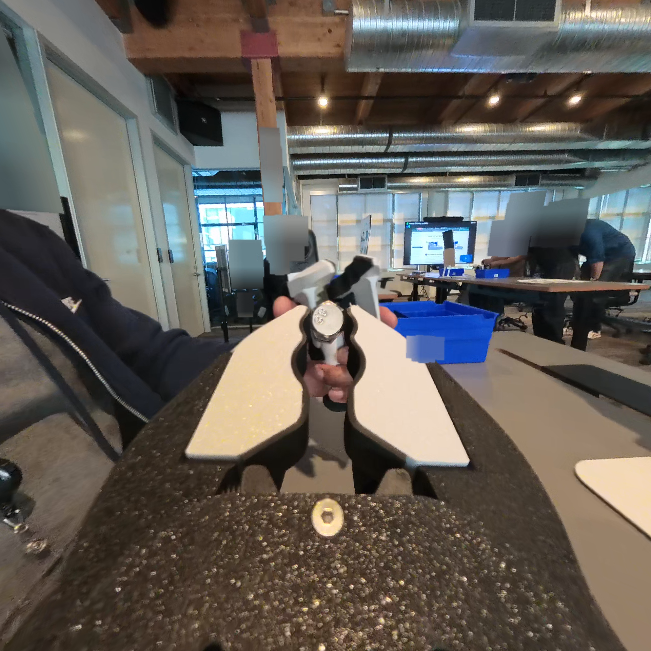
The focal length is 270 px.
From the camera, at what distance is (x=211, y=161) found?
4.057 meters

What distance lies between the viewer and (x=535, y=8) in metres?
2.003

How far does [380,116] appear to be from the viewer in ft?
14.634

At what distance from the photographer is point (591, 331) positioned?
3.525 meters

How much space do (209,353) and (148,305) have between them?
3013 millimetres

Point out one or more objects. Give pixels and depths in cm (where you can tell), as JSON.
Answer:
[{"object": "grey table", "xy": [528, 415], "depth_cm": 36.8}, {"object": "silver hex-head bolt", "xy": [327, 322], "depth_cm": 12.7}, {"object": "blue plastic bin", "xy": [454, 331]}]

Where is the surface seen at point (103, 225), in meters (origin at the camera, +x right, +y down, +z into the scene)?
(-1.878, -0.849, 2.315)

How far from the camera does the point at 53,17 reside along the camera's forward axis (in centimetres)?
182.4

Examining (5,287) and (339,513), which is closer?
(339,513)

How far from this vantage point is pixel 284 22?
254.5cm

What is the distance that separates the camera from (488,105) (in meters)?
4.107

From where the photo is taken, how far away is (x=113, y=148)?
2470 millimetres

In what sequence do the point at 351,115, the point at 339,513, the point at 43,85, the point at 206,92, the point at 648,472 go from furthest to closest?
1. the point at 351,115
2. the point at 206,92
3. the point at 43,85
4. the point at 648,472
5. the point at 339,513

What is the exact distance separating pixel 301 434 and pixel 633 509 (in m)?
0.323

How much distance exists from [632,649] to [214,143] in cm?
507.3

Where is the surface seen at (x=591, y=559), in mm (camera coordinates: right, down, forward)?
(185, 163, 190)

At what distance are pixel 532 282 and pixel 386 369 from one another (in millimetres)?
2857

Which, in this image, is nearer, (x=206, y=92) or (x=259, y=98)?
(x=259, y=98)
